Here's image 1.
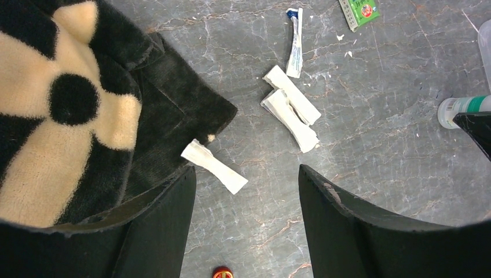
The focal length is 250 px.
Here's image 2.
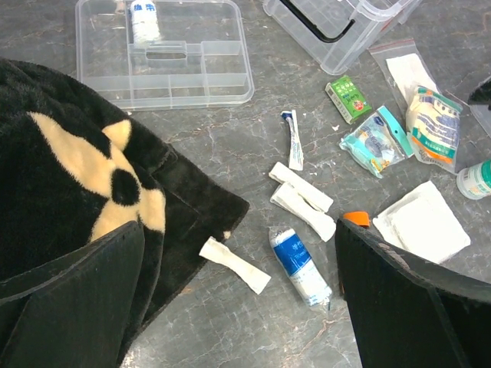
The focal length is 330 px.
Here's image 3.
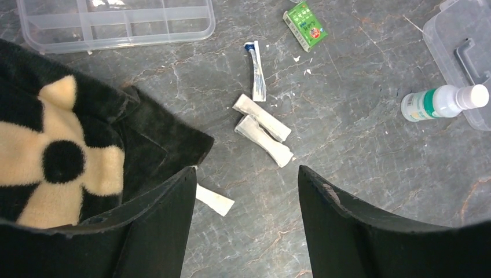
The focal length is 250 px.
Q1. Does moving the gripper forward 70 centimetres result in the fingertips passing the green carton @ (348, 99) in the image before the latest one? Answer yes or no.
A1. Yes

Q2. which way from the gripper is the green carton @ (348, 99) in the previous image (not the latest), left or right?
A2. Right

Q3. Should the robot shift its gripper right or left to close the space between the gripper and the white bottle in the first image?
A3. Right

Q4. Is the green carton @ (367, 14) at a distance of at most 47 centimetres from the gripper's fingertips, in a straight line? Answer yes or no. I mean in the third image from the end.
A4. Yes

